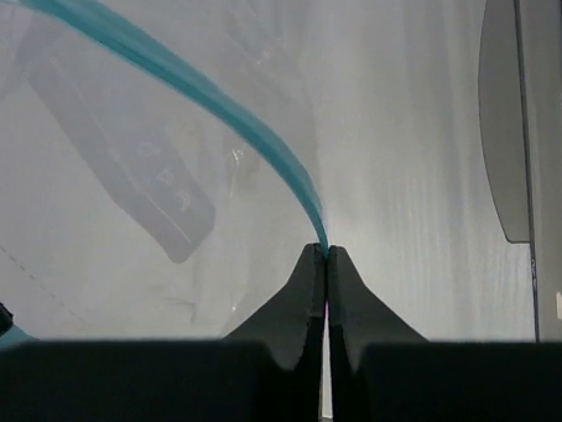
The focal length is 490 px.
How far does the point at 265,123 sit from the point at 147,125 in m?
0.090

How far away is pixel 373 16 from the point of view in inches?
10.05

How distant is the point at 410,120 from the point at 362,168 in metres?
0.041

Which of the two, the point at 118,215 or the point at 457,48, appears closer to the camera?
the point at 457,48

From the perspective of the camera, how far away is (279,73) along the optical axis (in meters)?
0.289

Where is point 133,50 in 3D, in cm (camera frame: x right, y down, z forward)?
(-9.8, -10.7, 32.9)

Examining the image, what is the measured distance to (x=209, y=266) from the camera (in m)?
0.353

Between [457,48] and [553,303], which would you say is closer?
[553,303]

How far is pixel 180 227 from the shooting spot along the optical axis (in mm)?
354

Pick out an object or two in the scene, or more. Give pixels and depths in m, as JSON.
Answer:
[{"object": "blue zipper strip", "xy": [180, 73], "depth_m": 0.318}]

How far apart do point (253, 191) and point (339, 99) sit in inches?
3.34

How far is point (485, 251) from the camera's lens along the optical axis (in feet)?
0.869

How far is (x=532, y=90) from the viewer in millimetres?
155

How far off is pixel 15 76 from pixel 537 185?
374 millimetres

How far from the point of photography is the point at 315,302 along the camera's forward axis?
0.098 m

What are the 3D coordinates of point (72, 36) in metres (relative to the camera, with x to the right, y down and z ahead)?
(-0.144, -0.122, 0.347)

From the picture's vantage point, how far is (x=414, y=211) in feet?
0.908

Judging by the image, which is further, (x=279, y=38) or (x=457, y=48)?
(x=279, y=38)
